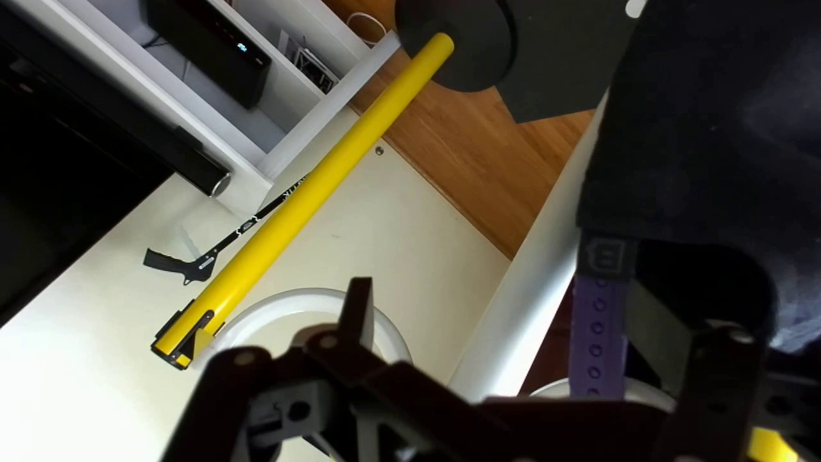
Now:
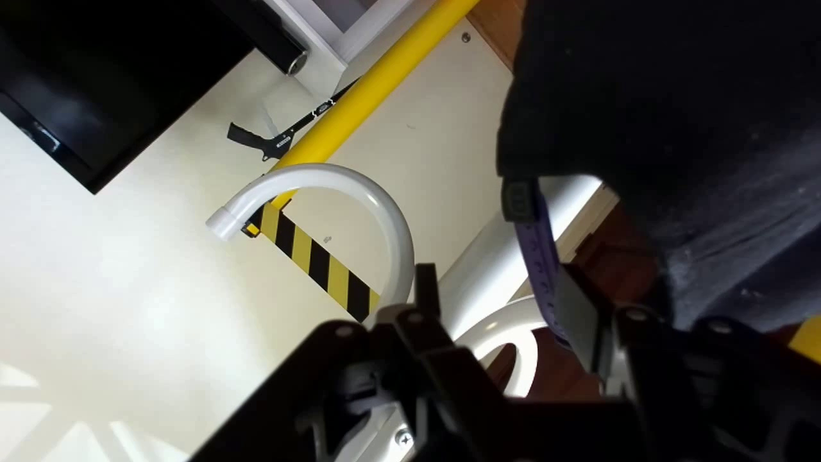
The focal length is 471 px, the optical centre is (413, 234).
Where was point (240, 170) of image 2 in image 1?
[158, 297]
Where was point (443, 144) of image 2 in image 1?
[369, 250]
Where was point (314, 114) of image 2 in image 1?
[238, 232]
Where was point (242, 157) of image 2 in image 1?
[160, 283]
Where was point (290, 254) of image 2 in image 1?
hidden
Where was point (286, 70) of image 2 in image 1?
[209, 192]
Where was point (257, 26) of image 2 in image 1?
[177, 152]
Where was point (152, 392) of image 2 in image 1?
out of view
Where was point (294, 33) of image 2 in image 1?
[217, 156]
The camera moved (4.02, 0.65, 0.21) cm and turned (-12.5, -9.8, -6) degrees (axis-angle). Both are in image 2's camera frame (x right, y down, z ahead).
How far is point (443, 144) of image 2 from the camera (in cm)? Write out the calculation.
In image 1: (369, 250)
Lens distortion: small
Corrected for the turn = (369, 250) rotated by (12.5, 9.8, 6) degrees = (454, 146)
Disparity in x = 454 - 443 = 11 px
Pixels from centre = 454 - 413 = 41 px
Depth = (focal length × move right - pixels from centre × move ahead) / disparity = (471 × 4.02 - 41 × 0.21) / 11 = (1893.42 - 8.61) / 11 = 1884.81 / 11 = 171.3 cm
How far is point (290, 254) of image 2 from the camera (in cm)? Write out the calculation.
In image 1: hidden, so can't triangulate
Depth ≈ 78.4 cm
